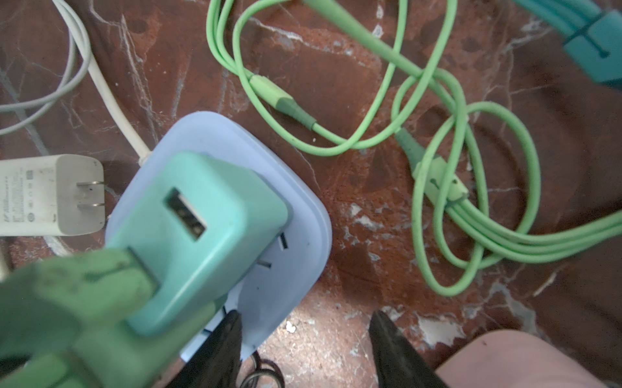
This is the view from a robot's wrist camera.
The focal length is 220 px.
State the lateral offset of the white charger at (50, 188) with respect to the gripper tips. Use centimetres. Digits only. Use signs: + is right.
-14.4
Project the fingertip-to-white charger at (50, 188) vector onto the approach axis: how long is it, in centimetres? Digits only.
5.4
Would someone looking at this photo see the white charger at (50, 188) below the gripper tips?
no
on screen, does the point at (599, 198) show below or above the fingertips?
above
